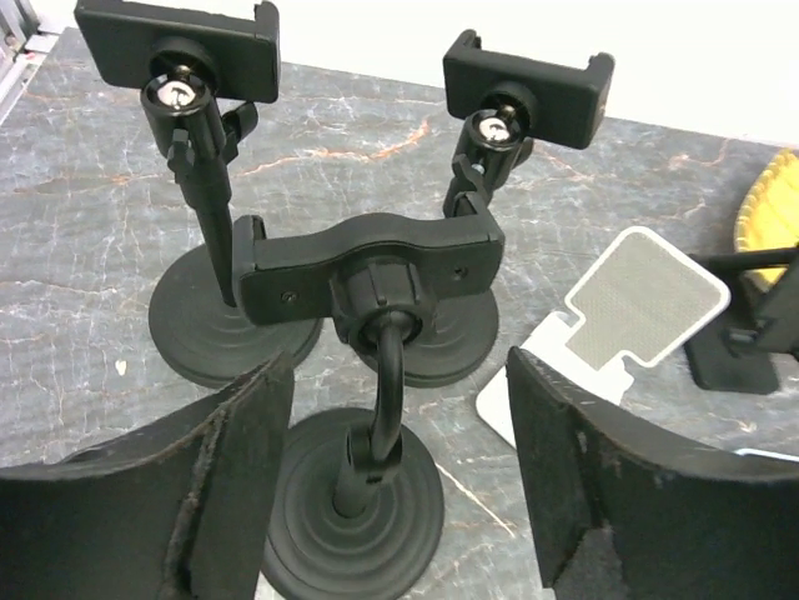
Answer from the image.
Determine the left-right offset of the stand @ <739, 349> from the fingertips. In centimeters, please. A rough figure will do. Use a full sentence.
In the left-right direction, the stand @ <739, 349> is displaced from the claw by 23 centimeters to the right.
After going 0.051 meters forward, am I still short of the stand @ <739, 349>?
yes
